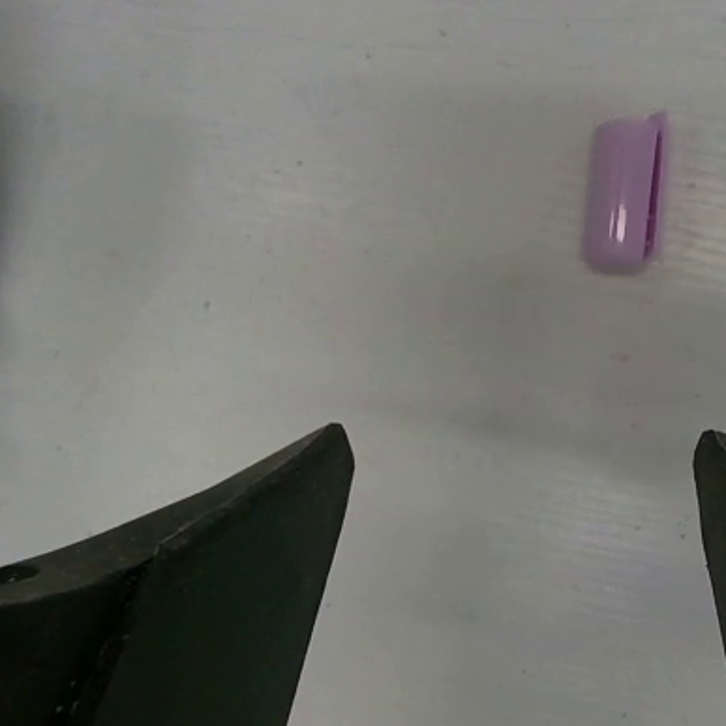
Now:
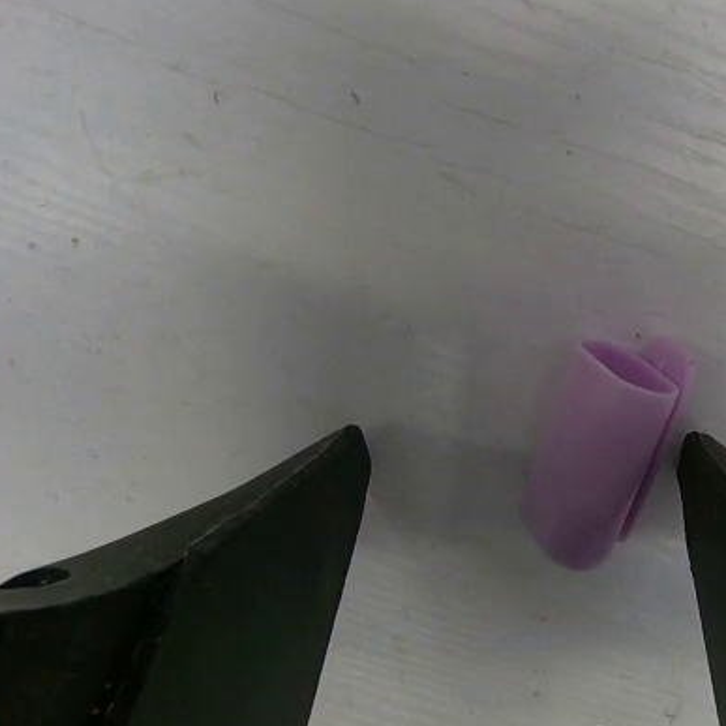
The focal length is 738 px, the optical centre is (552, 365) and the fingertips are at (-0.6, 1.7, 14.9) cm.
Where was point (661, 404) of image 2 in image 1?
[650, 140]
